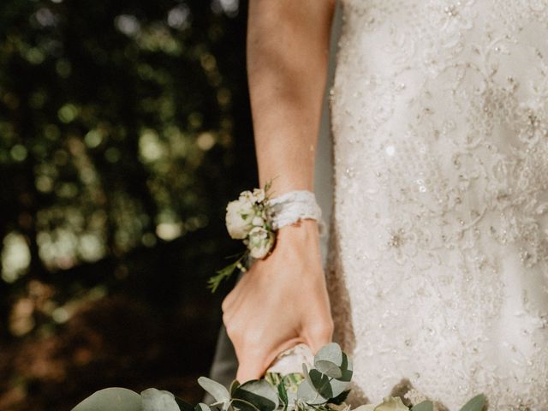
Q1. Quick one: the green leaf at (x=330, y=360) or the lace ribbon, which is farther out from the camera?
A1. lace ribbon

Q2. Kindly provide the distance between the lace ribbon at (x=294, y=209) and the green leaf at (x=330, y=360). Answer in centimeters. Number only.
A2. 16.4

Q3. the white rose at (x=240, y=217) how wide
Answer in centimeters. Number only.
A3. 2.4

